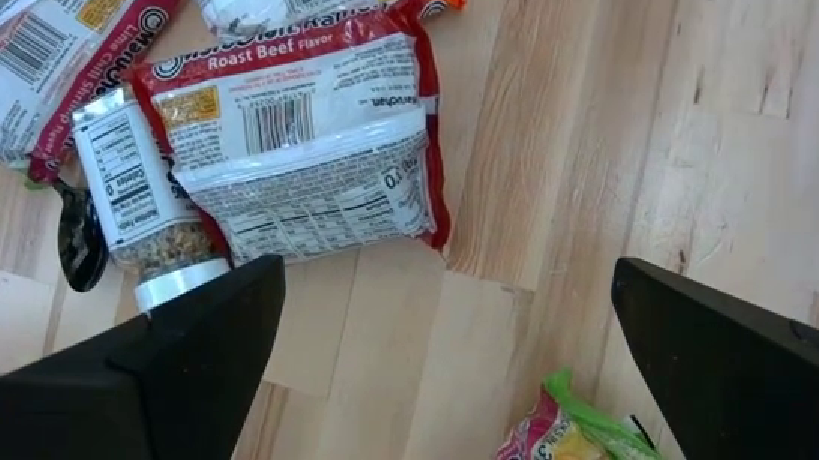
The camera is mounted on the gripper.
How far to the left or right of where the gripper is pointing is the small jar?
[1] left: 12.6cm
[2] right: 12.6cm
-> 1
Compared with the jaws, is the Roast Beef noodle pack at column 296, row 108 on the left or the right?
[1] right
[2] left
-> 2
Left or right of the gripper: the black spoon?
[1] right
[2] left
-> 2
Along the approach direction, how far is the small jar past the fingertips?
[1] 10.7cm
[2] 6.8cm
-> 1
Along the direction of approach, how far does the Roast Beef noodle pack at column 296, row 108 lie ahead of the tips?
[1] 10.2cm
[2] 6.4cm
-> 1
